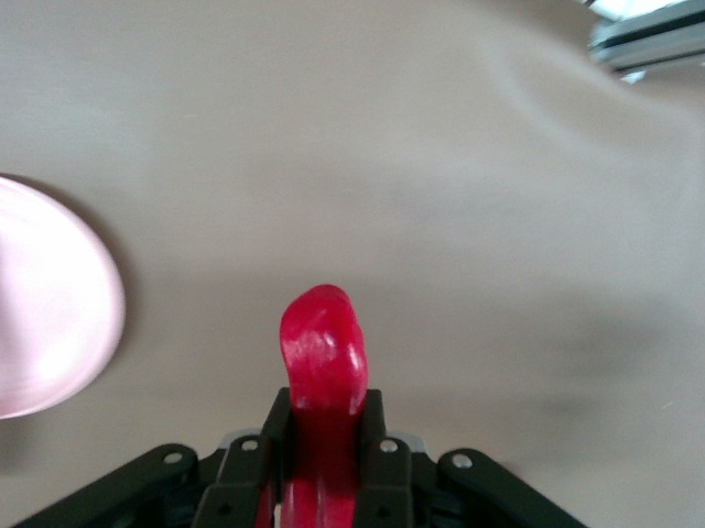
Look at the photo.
[request] How far away does the point at column 639, row 154 sit from the point where this was shot?
[reply] 477 millimetres
[request] how far away is the point at column 405, row 205 from the point at column 500, row 260
[reply] 130 millimetres
[request] Which of the two, the point at column 317, row 47 or the point at column 500, row 260, is further from the camera?
[reply] The point at column 500, row 260
[request] how far between the point at column 317, row 47 and the point at column 639, row 154
[reply] 375 millimetres
